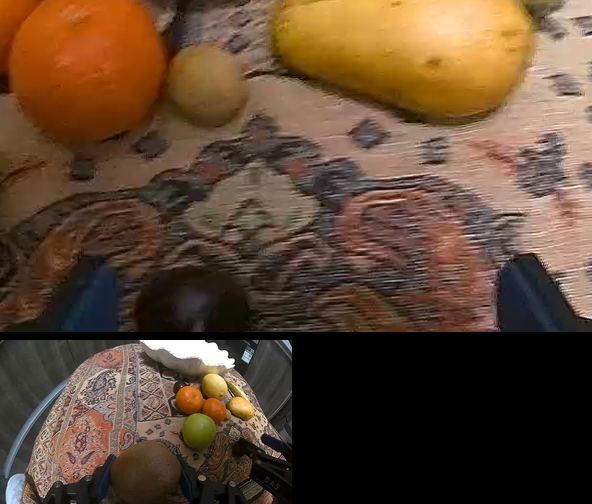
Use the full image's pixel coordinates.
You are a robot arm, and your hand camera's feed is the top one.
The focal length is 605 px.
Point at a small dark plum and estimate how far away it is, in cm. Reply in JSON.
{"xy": [193, 322], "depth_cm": 12.6}
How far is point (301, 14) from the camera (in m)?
0.172
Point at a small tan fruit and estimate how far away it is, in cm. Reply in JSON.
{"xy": [207, 84], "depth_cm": 16.7}
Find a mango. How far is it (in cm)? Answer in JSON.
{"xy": [401, 45], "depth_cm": 15.9}
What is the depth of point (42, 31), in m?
0.153
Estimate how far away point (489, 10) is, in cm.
15.9
